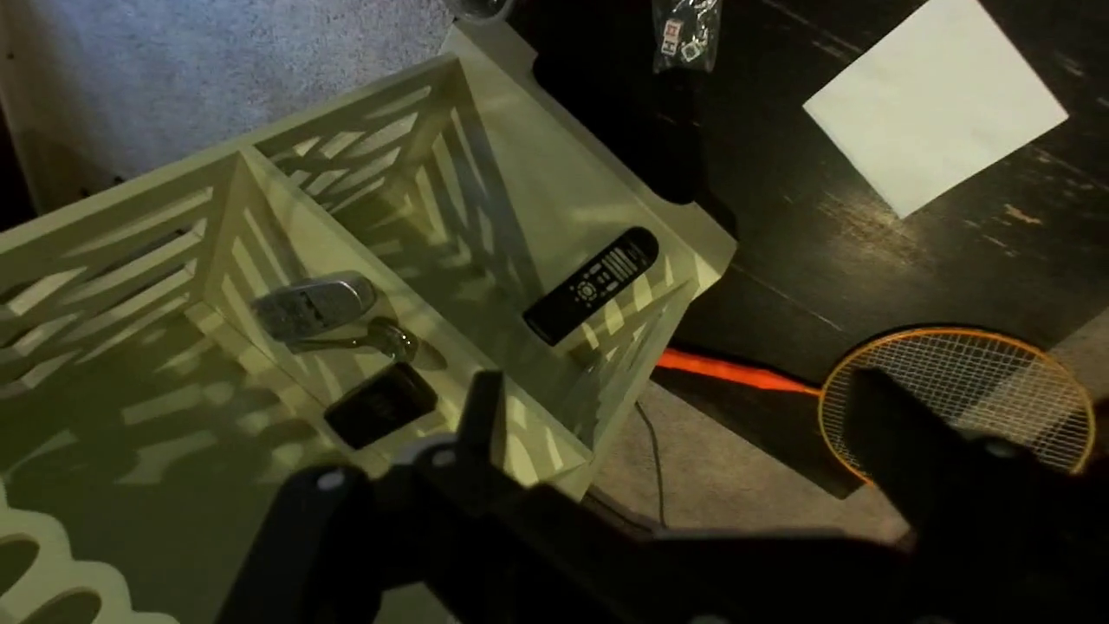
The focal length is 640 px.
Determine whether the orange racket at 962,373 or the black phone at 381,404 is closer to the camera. The black phone.
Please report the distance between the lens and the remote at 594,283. 78.7 cm.
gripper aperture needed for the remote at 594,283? 5.4 cm.
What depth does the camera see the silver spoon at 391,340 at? 53.0 cm.
